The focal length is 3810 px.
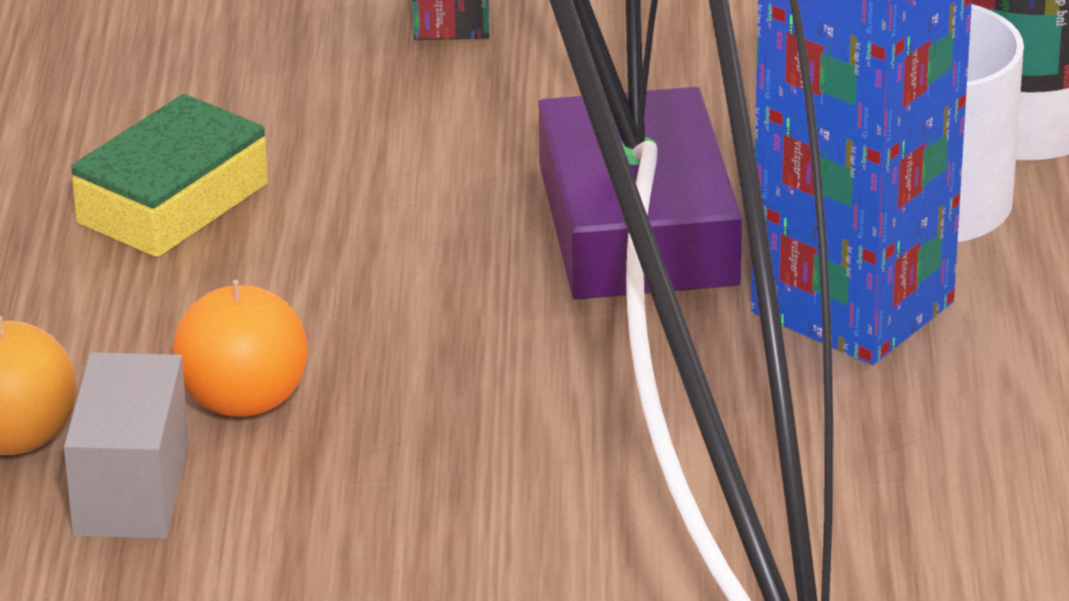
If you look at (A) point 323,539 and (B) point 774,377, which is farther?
(A) point 323,539

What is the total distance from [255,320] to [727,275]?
24.5 centimetres

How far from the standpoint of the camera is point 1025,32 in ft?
6.201

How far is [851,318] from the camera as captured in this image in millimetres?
1779

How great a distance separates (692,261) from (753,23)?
0.849 ft

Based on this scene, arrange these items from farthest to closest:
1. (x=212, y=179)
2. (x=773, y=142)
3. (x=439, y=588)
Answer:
(x=212, y=179) → (x=773, y=142) → (x=439, y=588)

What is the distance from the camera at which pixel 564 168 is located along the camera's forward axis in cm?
185.3

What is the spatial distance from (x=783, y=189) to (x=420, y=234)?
8.13 inches

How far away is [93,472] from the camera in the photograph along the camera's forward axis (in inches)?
65.59

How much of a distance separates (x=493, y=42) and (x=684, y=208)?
0.250 meters

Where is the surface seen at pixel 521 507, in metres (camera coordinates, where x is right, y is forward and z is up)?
(-0.006, 1.700, -0.092)

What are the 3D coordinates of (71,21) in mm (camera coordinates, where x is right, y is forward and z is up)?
(-250, 2059, 151)

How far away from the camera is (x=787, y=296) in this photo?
5.907 ft

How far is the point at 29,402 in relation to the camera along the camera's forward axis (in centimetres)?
170.4

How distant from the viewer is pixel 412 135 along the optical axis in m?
1.959

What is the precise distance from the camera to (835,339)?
1793 mm

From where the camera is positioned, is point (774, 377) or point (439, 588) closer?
point (774, 377)
